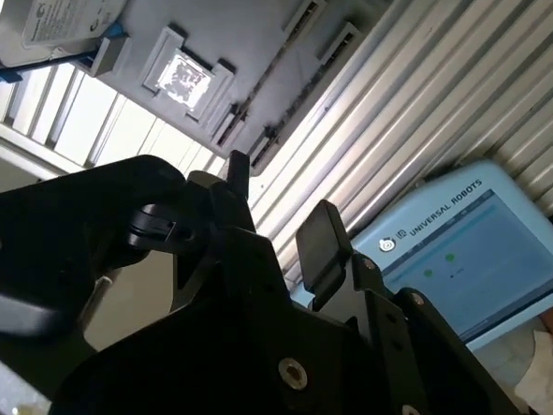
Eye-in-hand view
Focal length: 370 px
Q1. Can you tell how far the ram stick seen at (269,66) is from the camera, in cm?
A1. 31.0 centimeters, roughly.

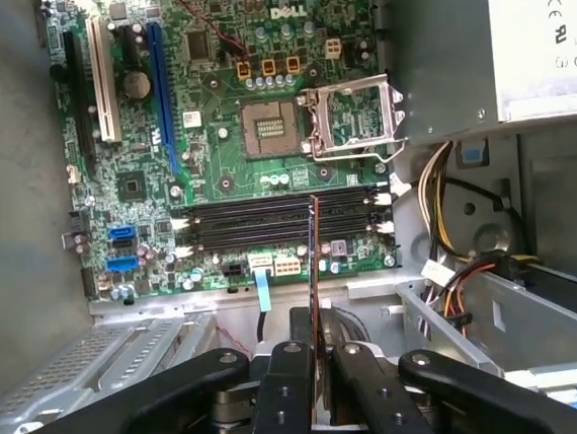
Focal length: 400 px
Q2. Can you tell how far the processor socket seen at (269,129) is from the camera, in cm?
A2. 29.8 centimeters, roughly.

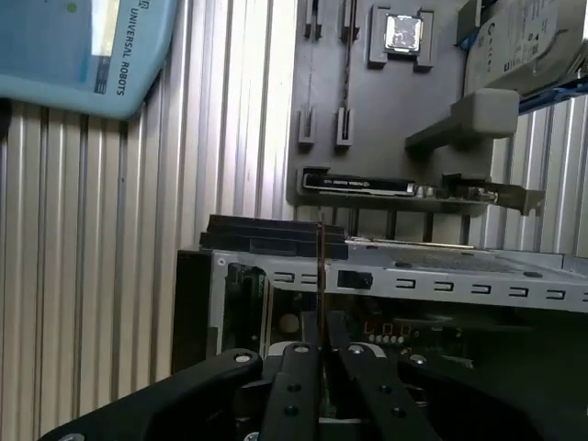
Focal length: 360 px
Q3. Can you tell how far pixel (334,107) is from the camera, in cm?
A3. 35.9 centimeters, roughly.

